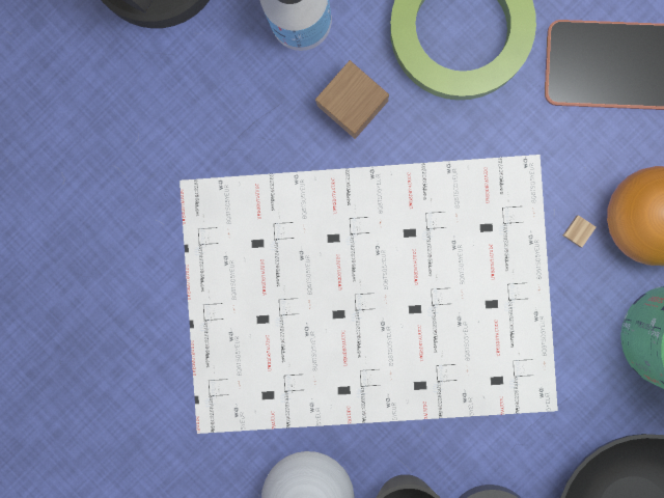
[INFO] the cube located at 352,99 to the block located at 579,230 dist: 21.2 cm
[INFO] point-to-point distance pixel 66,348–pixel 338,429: 23.5 cm
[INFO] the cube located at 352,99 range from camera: 82.4 cm
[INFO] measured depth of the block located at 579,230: 84.9 cm
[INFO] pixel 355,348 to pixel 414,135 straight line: 18.1 cm
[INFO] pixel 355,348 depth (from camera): 86.4 cm
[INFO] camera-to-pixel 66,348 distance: 87.3 cm
